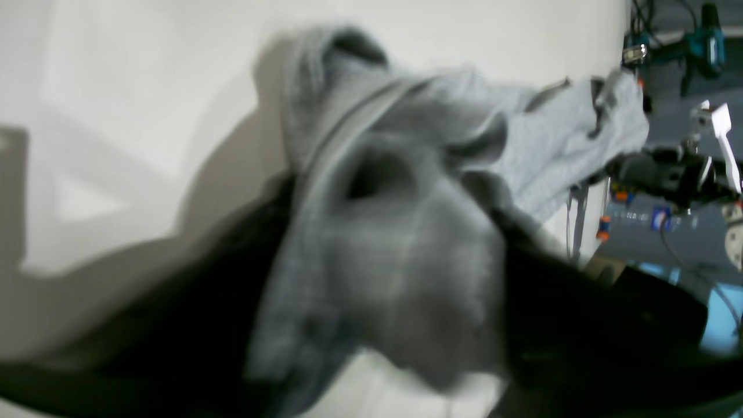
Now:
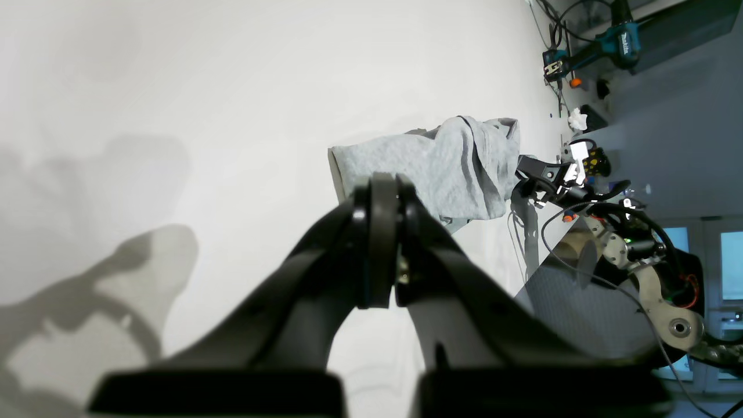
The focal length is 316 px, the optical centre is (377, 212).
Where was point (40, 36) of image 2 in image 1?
out of view
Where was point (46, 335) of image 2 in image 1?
out of view
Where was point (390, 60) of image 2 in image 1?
out of view
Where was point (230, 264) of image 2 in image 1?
[71, 118]
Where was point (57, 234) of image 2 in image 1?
out of view
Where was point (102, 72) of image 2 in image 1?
out of view
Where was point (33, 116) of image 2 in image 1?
out of view
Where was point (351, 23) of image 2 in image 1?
out of view
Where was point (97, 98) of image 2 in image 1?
out of view
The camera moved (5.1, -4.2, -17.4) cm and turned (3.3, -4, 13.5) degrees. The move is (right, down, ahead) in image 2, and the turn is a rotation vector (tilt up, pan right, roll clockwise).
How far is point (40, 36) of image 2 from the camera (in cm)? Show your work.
In image 1: out of view, so can't triangulate
Depth ≈ 18.0 cm
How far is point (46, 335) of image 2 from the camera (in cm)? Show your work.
In image 1: out of view, so can't triangulate
Depth ≈ 17.9 cm
